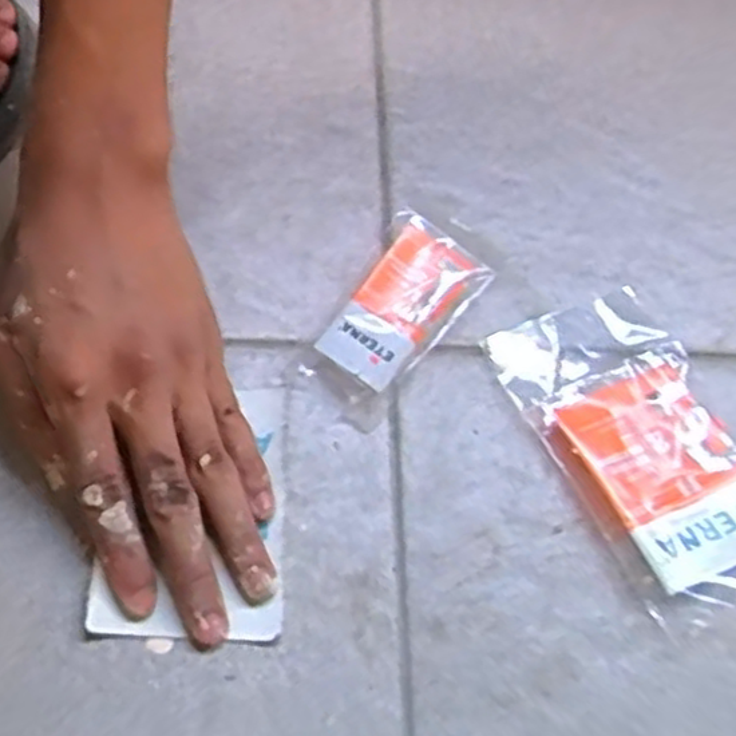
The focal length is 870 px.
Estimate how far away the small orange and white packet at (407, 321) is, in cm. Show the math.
Edges: (471, 254), (342, 416)
Real size ≈ 8.8 cm
Apparent size = √((471 − 342)² + (416 − 254)²) = 207 px
Distance = focal length × real size / apparent size = 870 × 8.8 / 207 = 37.0 cm
